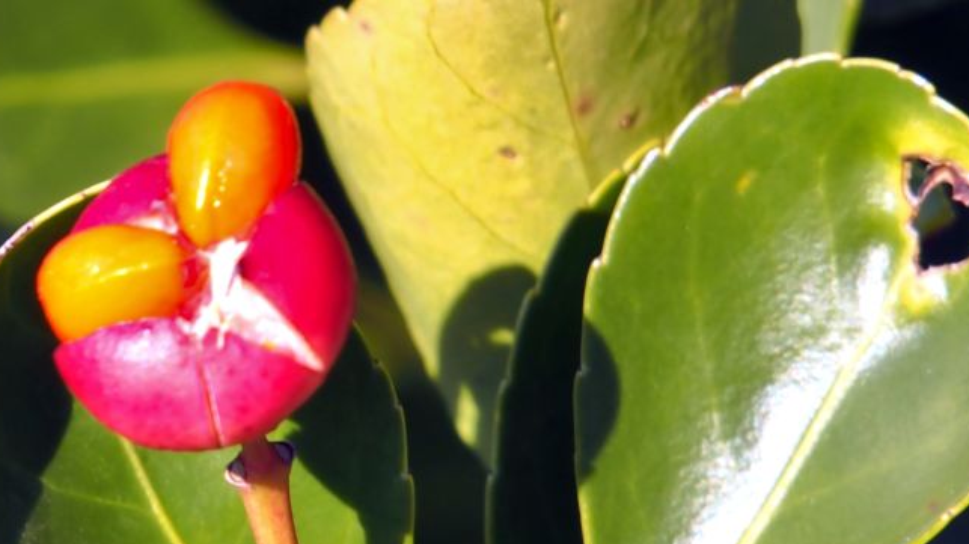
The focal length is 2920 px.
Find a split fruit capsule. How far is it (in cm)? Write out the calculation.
Position in the image: (204, 284)
Opposite edges: (143, 443), (272, 89)
Apparent size = sqrt((272 - 143)^2 + (443 - 89)^2) = 377 px
Real size ≈ 1.2 cm
Depth = focal length * real size / apparent size = 2920 * 1.2 / 377 = 9.3 cm
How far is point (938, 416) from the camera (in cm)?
9.8
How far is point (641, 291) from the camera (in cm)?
10.1
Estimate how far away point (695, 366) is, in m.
0.102
